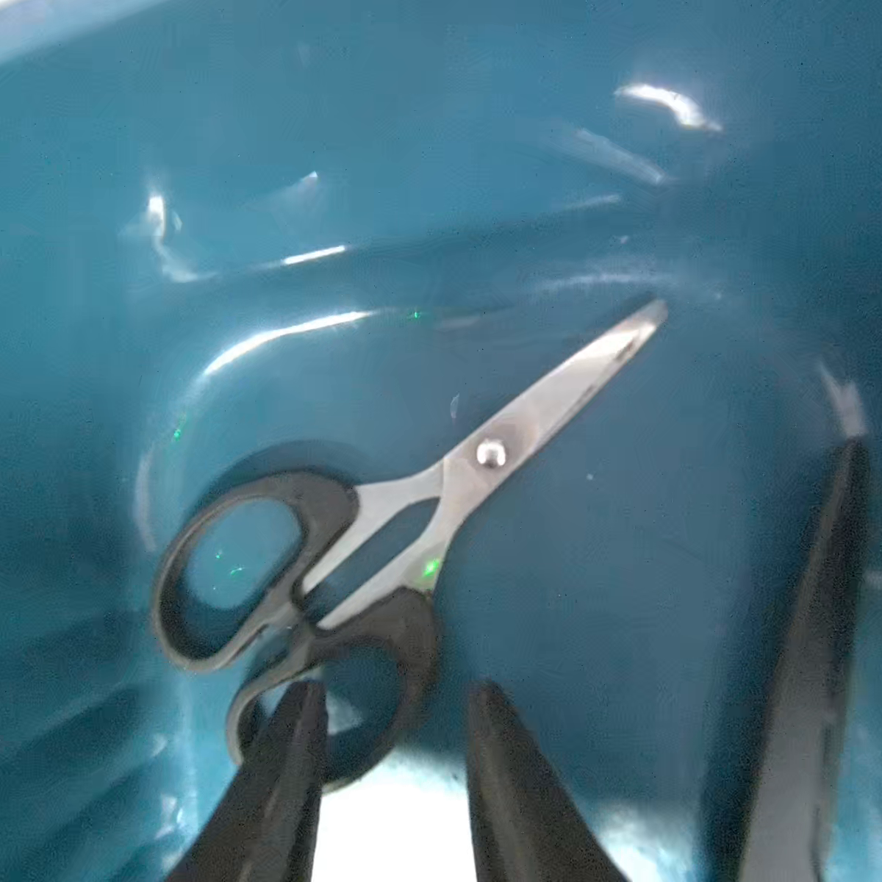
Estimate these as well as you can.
**how far do I still have to push forward to be even with the scissors at (x=385, y=617)**
1.6 cm

**L/R offset to the scissors at (x=385, y=617) from the tips?**
0.2 cm to the left

